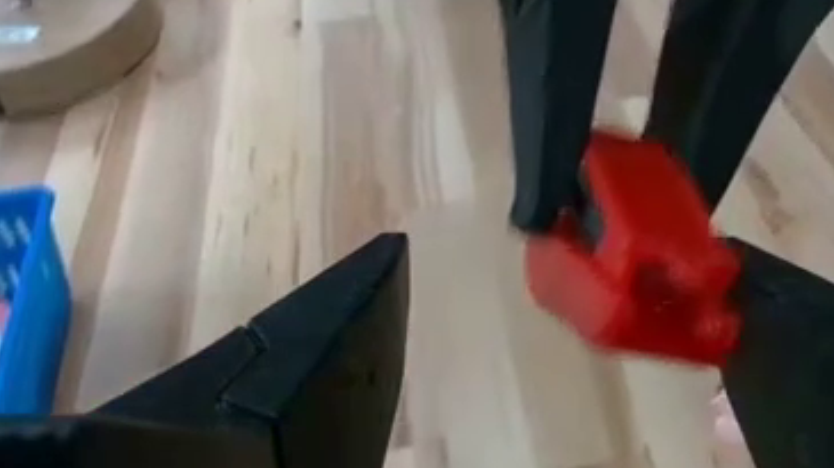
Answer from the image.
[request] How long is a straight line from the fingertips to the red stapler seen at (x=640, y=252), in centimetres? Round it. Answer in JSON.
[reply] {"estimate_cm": 2}
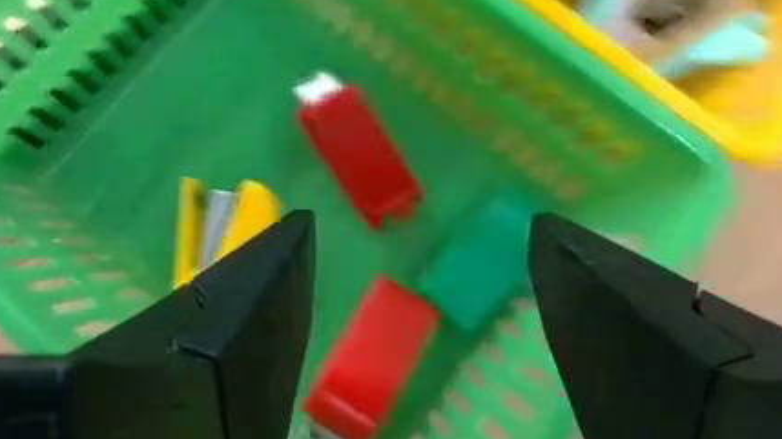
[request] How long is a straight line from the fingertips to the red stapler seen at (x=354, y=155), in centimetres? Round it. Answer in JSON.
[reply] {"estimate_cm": 5}
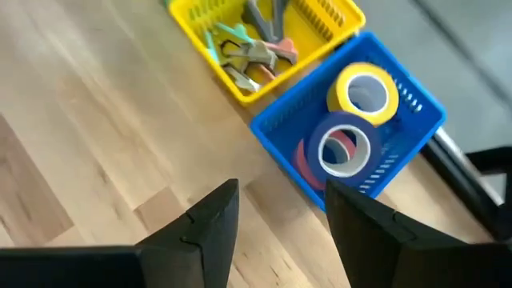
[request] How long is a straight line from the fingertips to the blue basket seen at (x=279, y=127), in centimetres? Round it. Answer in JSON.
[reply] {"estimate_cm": 16}
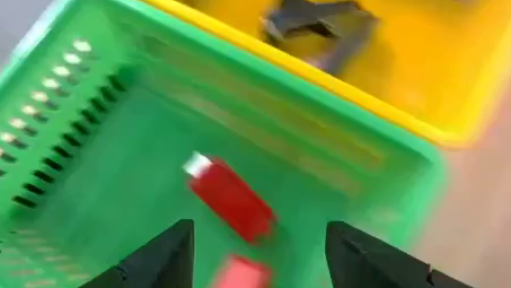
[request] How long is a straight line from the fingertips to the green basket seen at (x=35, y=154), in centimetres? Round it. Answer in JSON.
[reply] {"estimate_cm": 11}
